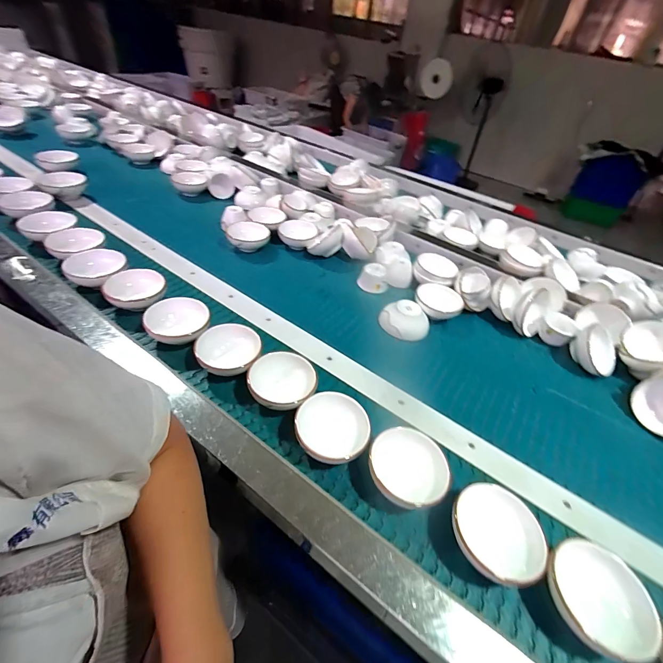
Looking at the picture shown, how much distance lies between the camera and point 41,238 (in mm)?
740

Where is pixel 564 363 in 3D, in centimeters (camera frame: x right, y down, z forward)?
(50.8, 7.0, 73.9)

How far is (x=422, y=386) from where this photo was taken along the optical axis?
2.042 feet

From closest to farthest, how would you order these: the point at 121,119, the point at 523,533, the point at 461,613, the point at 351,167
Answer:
the point at 461,613 < the point at 523,533 < the point at 351,167 < the point at 121,119

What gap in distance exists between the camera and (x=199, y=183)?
110.2cm

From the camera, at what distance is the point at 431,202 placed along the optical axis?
1.159 m

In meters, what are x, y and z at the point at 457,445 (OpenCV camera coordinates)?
(0.203, 0.184, 0.547)

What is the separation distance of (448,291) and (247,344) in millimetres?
479

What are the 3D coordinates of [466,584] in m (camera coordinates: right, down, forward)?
(0.162, 0.305, 0.407)

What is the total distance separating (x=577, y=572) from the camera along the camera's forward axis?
1.292ft

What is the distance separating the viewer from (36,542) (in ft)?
0.508

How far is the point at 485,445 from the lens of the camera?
554mm

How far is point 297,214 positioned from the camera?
3.300 ft

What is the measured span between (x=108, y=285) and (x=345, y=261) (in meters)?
0.584

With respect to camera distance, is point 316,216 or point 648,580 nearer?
point 648,580

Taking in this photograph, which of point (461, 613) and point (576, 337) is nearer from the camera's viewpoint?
point (461, 613)

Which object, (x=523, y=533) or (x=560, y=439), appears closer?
(x=523, y=533)

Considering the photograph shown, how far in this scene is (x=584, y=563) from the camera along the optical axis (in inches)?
15.65

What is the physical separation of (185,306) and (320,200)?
2.196ft

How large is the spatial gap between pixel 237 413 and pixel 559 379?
63.9cm

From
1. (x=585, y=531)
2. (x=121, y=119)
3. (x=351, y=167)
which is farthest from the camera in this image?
(x=121, y=119)

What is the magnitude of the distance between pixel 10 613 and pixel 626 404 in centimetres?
89.2

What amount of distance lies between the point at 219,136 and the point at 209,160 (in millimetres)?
260
